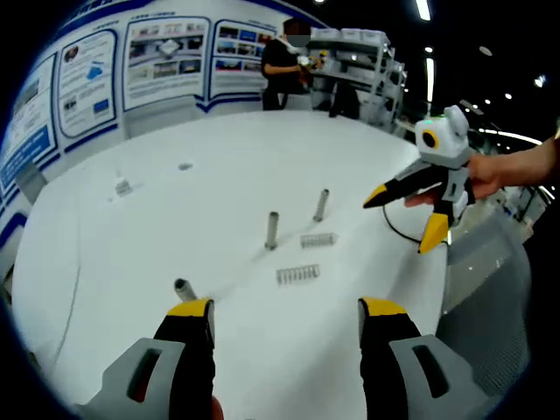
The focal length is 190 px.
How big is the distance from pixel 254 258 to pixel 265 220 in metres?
0.076

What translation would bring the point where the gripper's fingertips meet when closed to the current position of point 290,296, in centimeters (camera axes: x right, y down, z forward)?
(0.4, 3.7, 8.6)

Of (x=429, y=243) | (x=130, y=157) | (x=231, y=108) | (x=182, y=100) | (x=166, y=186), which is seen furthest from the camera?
(x=231, y=108)

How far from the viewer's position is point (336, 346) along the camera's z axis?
0.155 metres

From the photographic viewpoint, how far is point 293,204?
340 millimetres

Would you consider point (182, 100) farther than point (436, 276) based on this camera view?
Yes

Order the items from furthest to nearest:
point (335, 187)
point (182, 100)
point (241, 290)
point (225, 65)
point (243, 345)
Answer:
1. point (225, 65)
2. point (182, 100)
3. point (335, 187)
4. point (241, 290)
5. point (243, 345)

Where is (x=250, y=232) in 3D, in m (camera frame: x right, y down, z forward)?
(-0.049, 0.027, 0.274)

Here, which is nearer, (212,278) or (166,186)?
(212,278)

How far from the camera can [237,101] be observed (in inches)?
82.13

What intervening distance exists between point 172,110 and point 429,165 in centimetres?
107.6

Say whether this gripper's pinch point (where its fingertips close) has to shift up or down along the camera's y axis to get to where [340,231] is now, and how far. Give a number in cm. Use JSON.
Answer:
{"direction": "up", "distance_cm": 3.0}

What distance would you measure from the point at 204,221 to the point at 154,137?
651 mm

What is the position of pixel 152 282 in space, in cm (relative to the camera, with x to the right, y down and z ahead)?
(-16.5, 8.6, 18.1)

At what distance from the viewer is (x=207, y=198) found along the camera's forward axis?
0.324 meters

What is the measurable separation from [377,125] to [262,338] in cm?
317.4

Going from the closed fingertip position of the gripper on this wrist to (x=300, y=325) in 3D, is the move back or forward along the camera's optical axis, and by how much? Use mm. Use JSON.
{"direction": "forward", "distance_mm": 58}

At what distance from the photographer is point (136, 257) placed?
0.660 ft

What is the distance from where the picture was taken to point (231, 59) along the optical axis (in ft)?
5.298

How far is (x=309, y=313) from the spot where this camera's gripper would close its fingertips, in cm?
9.1

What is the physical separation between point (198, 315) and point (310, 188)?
34.5 centimetres

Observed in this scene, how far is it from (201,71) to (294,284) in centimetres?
230.7

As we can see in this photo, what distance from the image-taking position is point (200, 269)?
0.692 feet

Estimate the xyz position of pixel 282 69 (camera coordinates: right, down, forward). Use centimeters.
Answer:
(-0.8, -110.0, 109.9)

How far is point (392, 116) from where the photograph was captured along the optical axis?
2571mm

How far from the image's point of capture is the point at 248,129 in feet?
2.349

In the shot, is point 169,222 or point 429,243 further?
point 169,222
